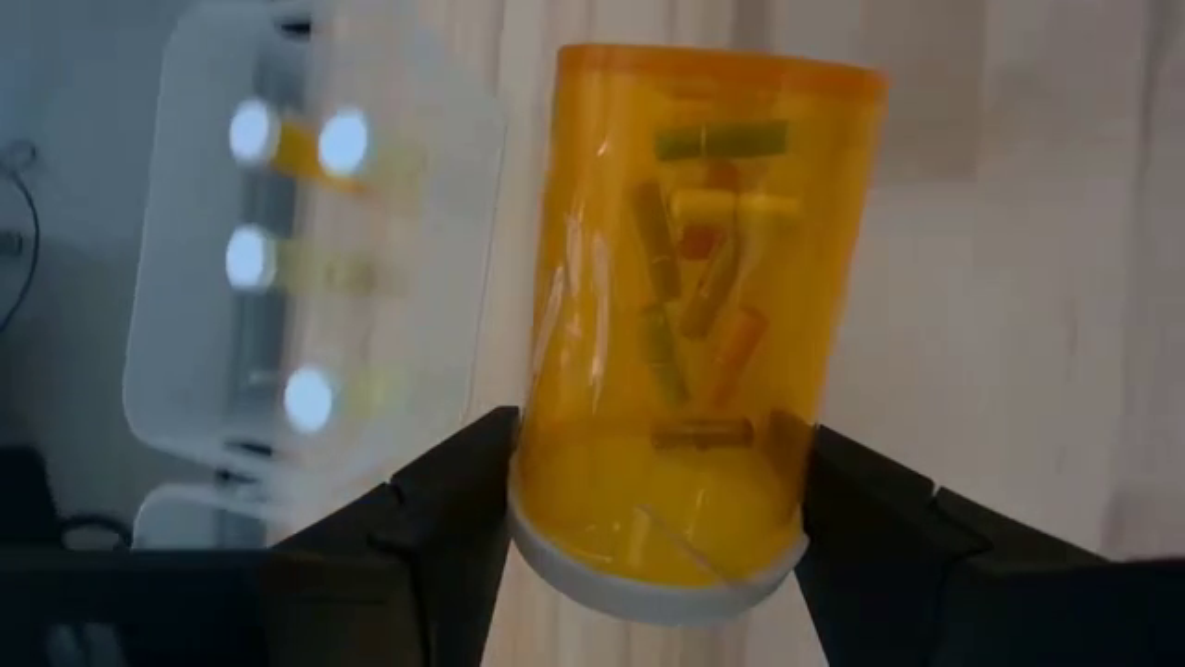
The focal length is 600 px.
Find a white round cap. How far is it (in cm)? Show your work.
Pixel: (343, 141)
Edges: (344, 108), (344, 175)
Size in pixels = 175 − 108 = 67 px
True size ≈ 2.7 cm
Distance = focal length × true size / size in pixels = 600 × 2.7 / 67 = 24.2 cm
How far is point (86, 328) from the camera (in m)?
1.703
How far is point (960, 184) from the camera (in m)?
0.212
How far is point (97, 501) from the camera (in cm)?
163.4
